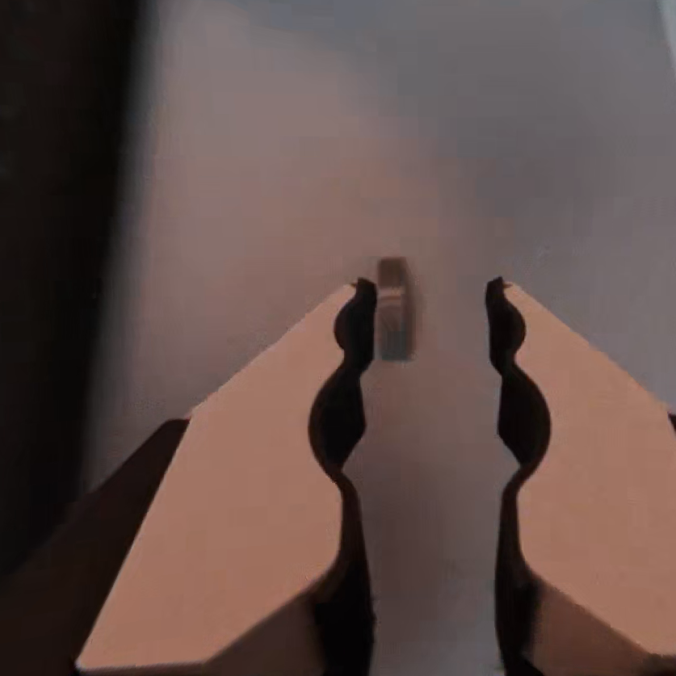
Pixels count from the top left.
In this image, the depth of the spot at pixel [558, 615] is roughly 7 centimeters.
Between the spot at pixel [470, 669] and the spot at pixel [543, 41], the more distant from the lens is the spot at pixel [543, 41].
The distance separating the spot at pixel [216, 162] and the spot at pixel [313, 187] is roughly 3 centimeters.
